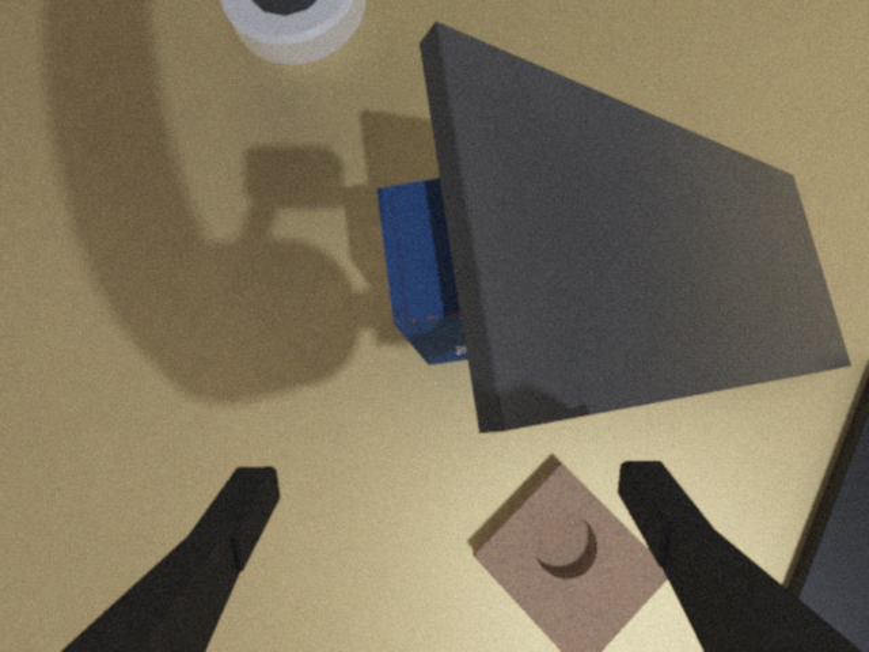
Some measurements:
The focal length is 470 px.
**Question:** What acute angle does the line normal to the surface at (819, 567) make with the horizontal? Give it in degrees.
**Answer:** about 89°

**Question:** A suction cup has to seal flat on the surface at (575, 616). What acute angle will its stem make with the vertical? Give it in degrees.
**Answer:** about 0°

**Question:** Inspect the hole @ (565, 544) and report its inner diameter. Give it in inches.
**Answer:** about 1.2 in

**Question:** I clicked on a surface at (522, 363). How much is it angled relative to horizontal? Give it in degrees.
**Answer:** about 37°

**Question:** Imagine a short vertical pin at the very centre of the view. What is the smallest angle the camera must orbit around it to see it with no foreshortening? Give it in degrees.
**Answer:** about 79°

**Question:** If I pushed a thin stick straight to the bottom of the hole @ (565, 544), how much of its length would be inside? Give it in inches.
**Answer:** about 0.3 in

